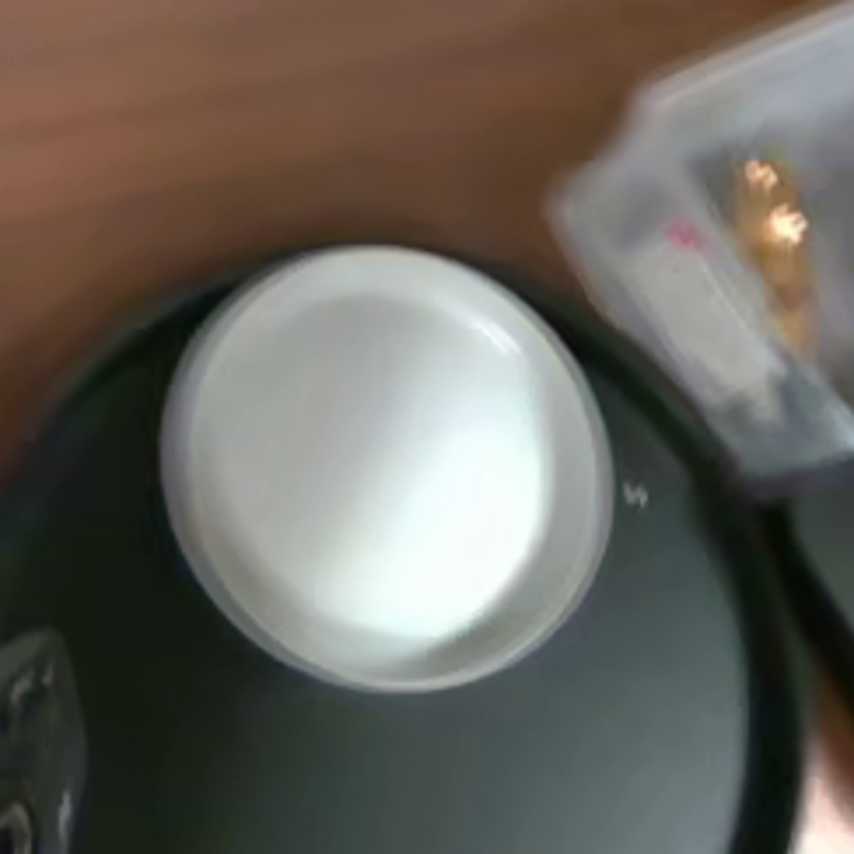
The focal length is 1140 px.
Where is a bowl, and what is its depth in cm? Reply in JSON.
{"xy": [386, 439], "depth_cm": 48.6}
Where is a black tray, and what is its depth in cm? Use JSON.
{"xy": [572, 789], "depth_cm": 46.1}
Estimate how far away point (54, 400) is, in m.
0.443
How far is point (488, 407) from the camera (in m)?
0.510
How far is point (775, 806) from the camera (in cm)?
48.4
